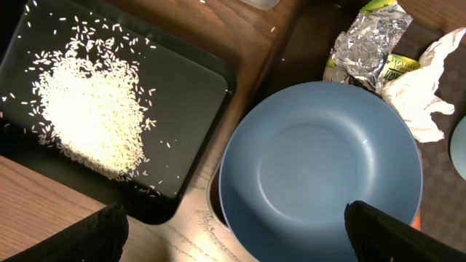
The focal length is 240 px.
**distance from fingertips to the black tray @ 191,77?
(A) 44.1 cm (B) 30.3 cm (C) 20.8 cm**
C

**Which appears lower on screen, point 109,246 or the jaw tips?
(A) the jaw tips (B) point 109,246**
B

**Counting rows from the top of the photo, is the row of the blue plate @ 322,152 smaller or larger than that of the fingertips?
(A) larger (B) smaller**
B

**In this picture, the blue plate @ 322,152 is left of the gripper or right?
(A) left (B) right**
B

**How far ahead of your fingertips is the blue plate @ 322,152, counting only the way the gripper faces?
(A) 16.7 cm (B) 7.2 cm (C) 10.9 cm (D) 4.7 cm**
A

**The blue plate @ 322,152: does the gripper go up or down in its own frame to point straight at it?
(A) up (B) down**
B

